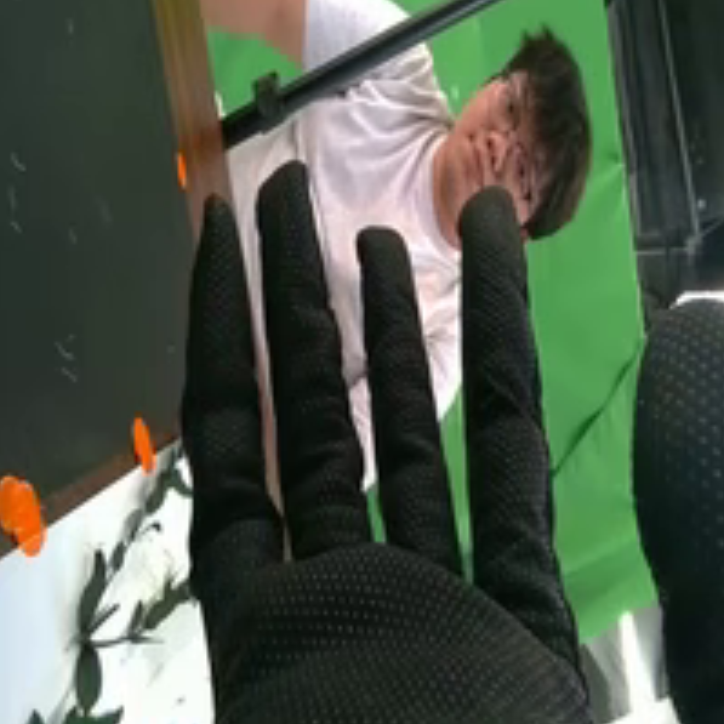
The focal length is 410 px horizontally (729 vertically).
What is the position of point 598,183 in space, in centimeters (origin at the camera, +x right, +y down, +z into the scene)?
(79.8, -33.8, 134.7)

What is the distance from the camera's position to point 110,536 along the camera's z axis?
0.22 m

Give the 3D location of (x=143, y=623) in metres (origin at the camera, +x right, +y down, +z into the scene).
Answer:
(-0.123, 0.083, 0.235)

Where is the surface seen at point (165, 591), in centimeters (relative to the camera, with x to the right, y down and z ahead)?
(-12.1, 8.0, 25.7)

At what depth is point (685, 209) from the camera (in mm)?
2432

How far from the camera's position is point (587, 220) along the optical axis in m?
1.35

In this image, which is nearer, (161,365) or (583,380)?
(161,365)

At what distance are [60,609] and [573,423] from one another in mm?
1427

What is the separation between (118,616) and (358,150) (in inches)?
23.27

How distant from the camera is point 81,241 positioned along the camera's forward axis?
234 mm

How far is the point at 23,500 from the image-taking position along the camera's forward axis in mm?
177

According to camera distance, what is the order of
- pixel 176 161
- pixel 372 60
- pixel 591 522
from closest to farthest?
pixel 176 161 < pixel 372 60 < pixel 591 522

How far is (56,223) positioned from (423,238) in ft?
1.95

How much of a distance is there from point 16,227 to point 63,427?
0.06 meters

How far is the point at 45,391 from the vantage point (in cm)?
19.6

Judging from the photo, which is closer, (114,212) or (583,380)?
(114,212)

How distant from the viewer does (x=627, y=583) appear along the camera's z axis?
4.357 feet

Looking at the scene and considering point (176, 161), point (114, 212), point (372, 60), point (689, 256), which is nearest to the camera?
point (114, 212)

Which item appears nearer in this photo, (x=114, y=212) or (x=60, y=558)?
(x=60, y=558)

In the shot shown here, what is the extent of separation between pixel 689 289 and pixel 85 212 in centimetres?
306.5

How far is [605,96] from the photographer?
1.37 m

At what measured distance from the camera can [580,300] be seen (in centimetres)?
133.7

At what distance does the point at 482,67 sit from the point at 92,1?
4.458 ft
